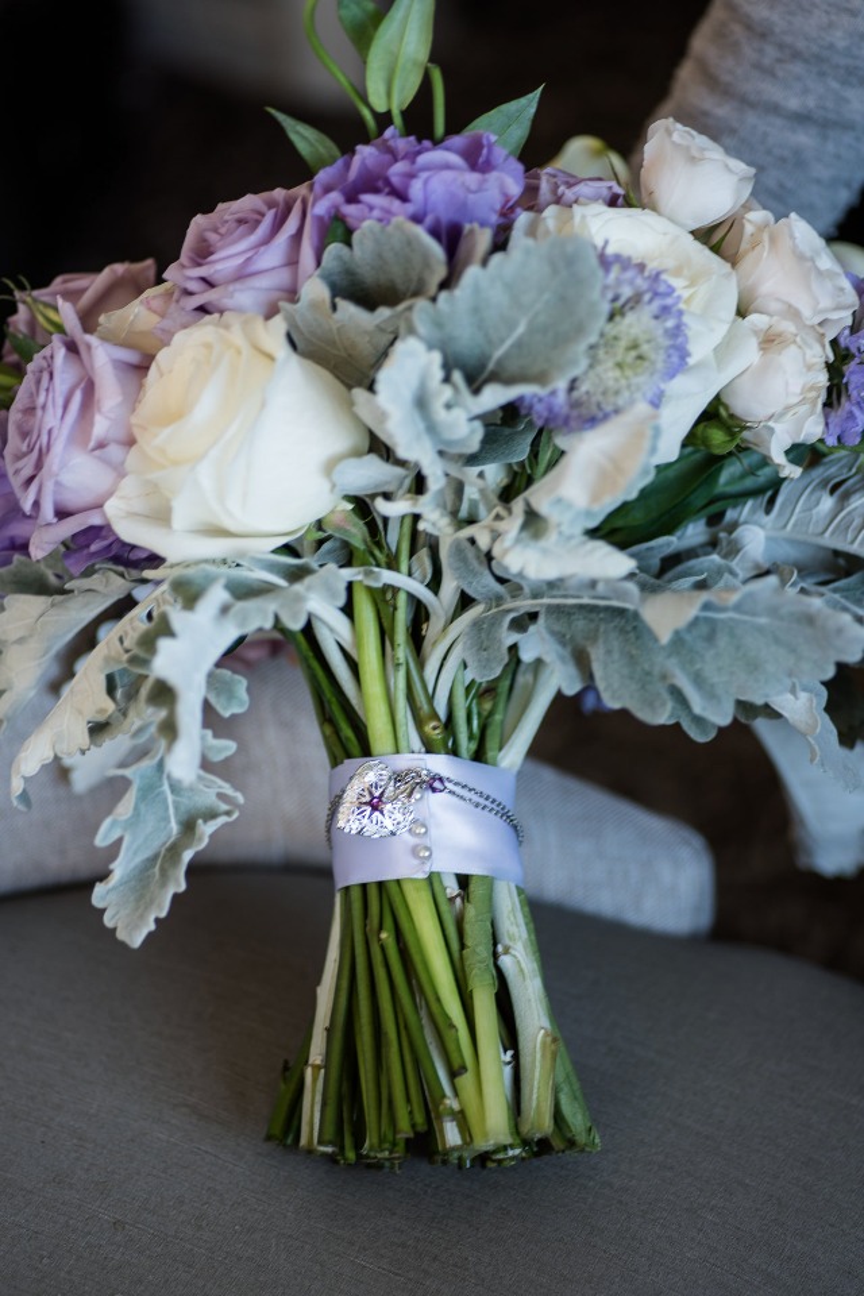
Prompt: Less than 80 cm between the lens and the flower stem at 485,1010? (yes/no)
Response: yes

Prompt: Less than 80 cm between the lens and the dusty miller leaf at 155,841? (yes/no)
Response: yes

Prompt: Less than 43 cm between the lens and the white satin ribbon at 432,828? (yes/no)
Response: no

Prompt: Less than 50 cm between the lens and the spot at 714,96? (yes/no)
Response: no

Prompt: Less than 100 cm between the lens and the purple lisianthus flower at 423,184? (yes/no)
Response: yes

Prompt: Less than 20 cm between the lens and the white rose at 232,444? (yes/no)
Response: no

